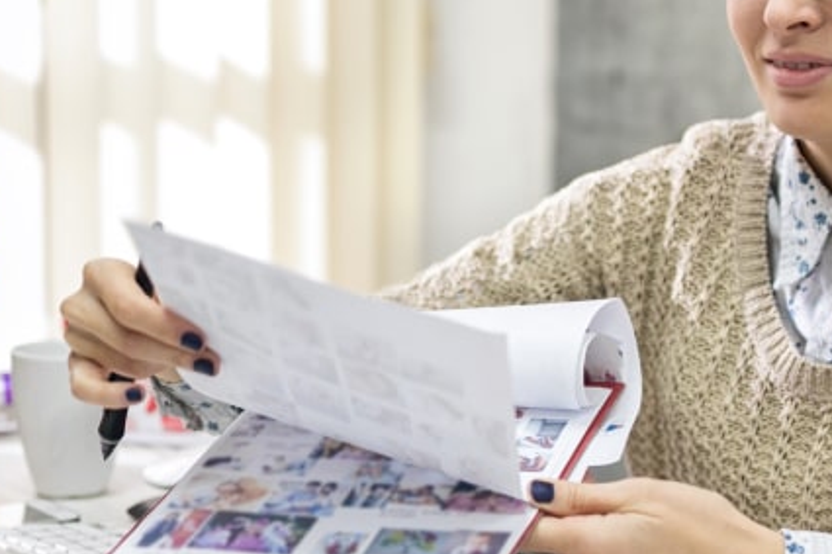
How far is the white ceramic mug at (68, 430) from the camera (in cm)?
164.9
